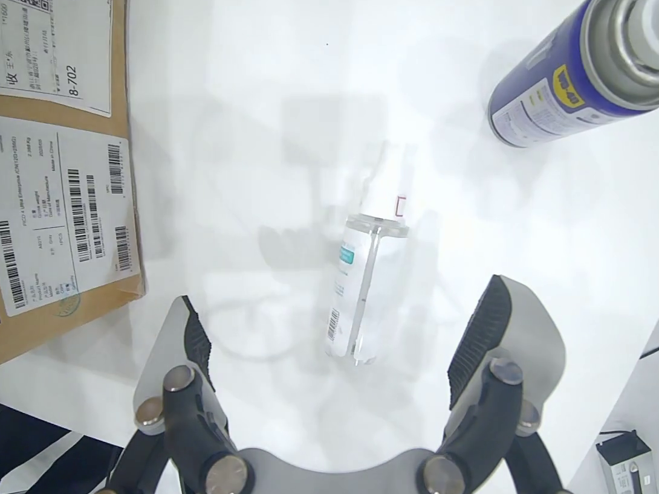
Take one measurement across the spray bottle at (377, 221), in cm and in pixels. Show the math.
Real span ≈ 14.8 cm
Opposite edges: (354, 363), (390, 143)
Span in pixels = √((390 − 354)² + (363 − 143)²) = 223 px
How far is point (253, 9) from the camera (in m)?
0.18
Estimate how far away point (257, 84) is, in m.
0.19
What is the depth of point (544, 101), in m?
0.12
